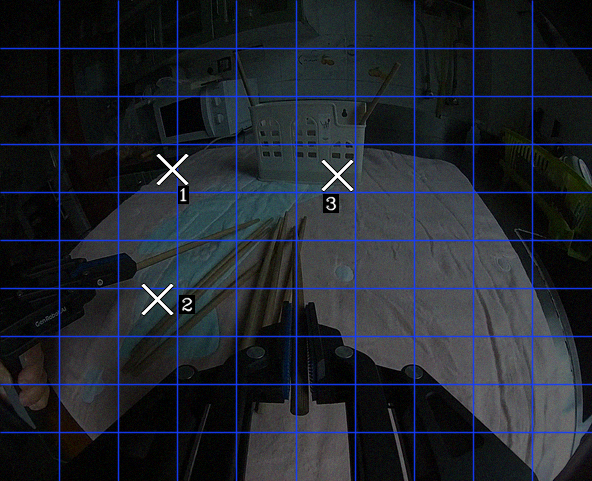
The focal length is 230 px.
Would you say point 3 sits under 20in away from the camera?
yes

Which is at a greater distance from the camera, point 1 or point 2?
point 1

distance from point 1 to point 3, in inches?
approximately 18.5in

